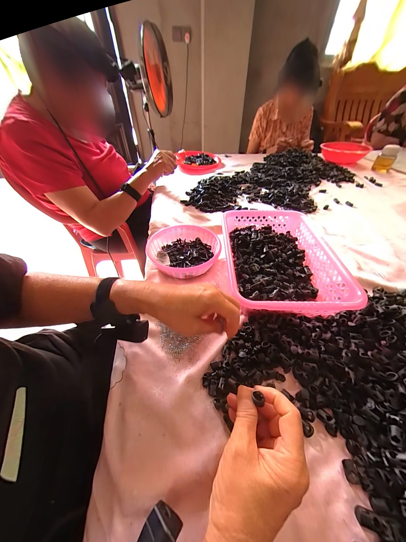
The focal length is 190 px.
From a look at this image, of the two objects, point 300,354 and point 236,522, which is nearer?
point 236,522

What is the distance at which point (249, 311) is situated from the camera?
0.335 metres

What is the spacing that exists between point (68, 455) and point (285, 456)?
0.263m

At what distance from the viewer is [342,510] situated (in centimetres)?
19.6

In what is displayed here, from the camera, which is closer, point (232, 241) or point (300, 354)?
point (300, 354)

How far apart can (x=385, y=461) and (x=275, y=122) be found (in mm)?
1579

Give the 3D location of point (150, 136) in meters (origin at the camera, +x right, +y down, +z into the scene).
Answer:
(-0.462, -1.171, 1.653)

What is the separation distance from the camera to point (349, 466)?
0.214 m

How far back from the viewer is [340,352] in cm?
28.6

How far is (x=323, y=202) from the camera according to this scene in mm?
690

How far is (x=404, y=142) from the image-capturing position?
4.191ft

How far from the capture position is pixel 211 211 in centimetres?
64.9

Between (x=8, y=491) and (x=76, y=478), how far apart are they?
2.46 inches

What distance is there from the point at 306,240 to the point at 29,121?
2.423ft

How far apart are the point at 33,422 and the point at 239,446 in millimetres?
259

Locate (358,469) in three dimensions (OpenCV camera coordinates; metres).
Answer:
(0.175, 0.223, 0.213)

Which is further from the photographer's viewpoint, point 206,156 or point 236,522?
point 206,156

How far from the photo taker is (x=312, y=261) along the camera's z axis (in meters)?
0.422

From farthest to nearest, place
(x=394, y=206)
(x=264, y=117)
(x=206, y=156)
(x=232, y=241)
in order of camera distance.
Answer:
(x=264, y=117), (x=206, y=156), (x=394, y=206), (x=232, y=241)

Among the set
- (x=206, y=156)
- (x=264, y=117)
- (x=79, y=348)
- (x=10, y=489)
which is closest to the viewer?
(x=10, y=489)

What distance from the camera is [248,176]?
85.9cm

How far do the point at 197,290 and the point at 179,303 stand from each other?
1.26 inches

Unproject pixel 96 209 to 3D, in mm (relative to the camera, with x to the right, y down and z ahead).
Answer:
(-317, -183, 562)
